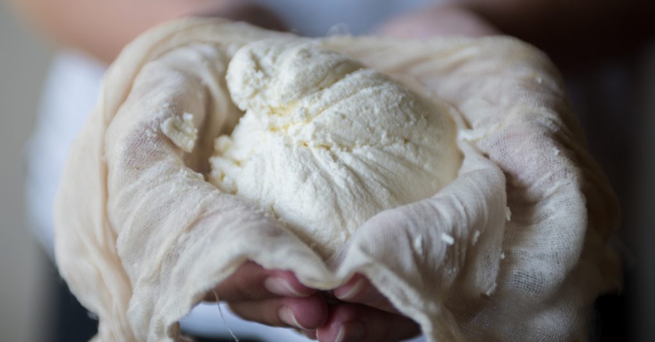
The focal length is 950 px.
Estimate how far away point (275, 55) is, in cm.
43.8
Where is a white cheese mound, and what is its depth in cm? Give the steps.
Location: (329, 140)
Edge pixels: (241, 119), (455, 174)
Size in the image = √((455 - 241)² + (174 - 119)²) = 221 px
Actual size ≈ 10.0 cm
Distance from the camera = focal length × actual size / size in the image = 950 × 10.0 / 221 = 43.0 cm
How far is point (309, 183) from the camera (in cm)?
40.7
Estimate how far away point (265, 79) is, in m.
0.428
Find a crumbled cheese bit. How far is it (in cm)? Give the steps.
Location: (181, 131)
Edge pixels: (169, 117), (194, 146)
Size in the image = √((194 - 169)² + (146 - 117)²) = 38 px
Actual size ≈ 1.7 cm
Distance from the camera = focal length × actual size / size in the image = 950 × 1.7 / 38 = 42.5 cm
